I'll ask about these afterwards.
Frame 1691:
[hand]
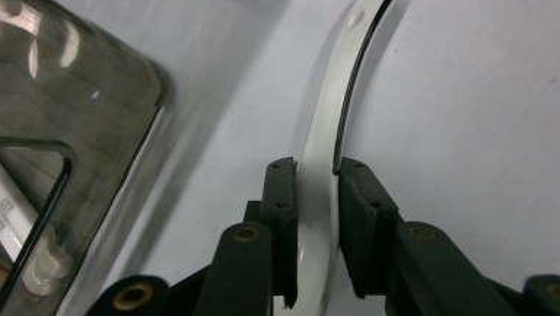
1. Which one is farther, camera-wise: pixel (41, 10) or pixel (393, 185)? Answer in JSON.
{"estimate": "pixel (393, 185)"}
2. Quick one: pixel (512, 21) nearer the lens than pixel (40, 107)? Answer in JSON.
{"estimate": false}
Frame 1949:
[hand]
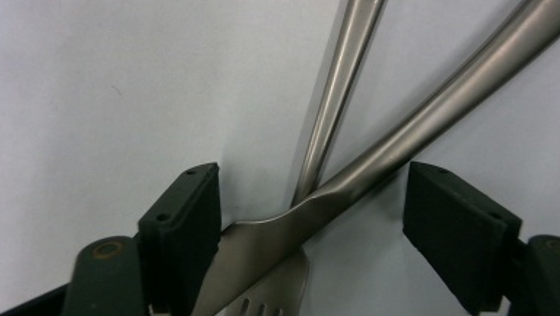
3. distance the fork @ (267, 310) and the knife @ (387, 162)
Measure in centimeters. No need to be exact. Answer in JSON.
{"estimate_cm": 7}
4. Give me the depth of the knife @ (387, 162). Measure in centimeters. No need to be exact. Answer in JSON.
{"estimate_cm": 10}
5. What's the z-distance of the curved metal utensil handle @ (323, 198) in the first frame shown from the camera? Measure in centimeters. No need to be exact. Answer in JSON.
{"estimate_cm": 9}
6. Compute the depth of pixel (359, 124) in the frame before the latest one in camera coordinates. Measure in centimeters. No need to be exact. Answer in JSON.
{"estimate_cm": 11}
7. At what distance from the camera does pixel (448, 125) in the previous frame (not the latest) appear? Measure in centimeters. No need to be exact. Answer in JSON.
{"estimate_cm": 11}
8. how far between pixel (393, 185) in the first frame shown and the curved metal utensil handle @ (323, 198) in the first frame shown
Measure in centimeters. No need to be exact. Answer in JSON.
{"estimate_cm": 3}
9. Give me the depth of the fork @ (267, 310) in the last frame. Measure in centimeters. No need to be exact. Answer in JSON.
{"estimate_cm": 11}
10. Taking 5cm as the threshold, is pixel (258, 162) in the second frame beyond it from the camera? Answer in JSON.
{"estimate": true}
